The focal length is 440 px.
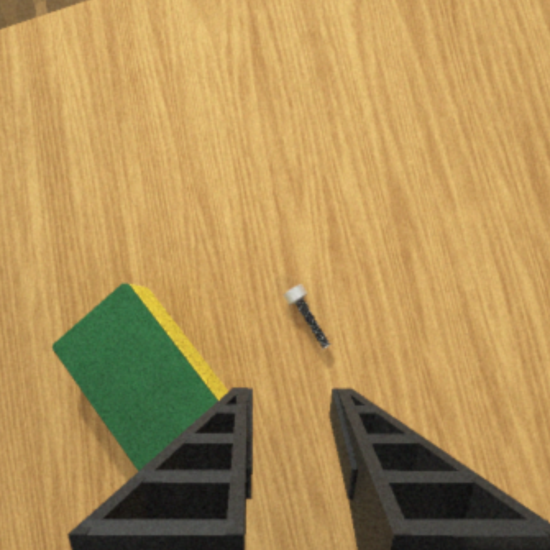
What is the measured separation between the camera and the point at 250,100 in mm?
329

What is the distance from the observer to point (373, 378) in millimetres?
295

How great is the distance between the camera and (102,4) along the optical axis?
0.354 meters

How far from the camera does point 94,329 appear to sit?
0.934ft

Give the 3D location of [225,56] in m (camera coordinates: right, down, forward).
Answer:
(-0.038, -0.163, 0.335)

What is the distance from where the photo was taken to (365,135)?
31.5cm

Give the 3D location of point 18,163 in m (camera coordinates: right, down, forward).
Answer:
(-0.207, -0.089, 0.348)

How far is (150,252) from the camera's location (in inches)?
12.81

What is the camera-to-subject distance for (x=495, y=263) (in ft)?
0.965

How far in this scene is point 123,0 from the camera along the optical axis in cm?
35.2

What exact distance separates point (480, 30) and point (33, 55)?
341mm

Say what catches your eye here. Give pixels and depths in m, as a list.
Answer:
- bolt (306, 312): 0.296 m
- sponge (138, 371): 0.278 m
